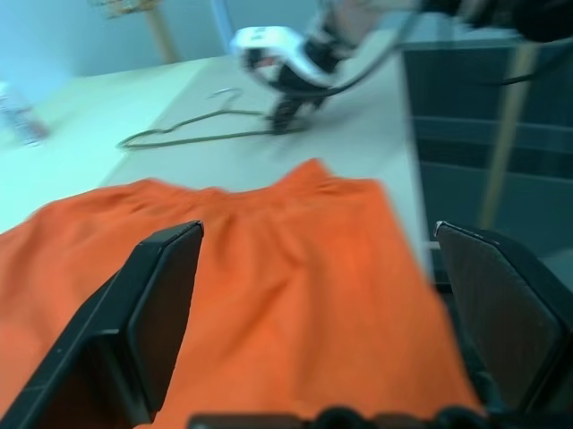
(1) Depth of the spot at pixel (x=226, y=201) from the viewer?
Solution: ~35.2 cm
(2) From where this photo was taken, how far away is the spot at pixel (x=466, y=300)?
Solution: ~8.7 cm
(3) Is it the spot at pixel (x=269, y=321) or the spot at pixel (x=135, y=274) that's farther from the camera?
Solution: the spot at pixel (x=269, y=321)
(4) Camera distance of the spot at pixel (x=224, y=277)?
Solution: ~26.9 cm
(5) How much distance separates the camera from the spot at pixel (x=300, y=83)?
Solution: ~39.8 cm
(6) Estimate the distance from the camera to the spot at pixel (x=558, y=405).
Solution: ~6.1 cm
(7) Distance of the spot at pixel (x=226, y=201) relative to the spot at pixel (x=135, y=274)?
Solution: ~28.5 cm
